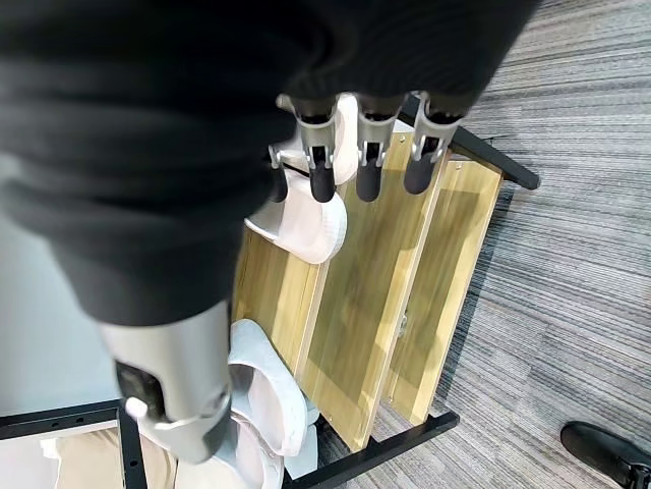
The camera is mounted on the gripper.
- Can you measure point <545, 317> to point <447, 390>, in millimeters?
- 259 mm.
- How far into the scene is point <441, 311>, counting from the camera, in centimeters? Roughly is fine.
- 63 cm.
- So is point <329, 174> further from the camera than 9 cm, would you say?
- Yep.
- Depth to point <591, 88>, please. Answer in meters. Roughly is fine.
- 0.53 m.
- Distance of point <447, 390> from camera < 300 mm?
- Nope.
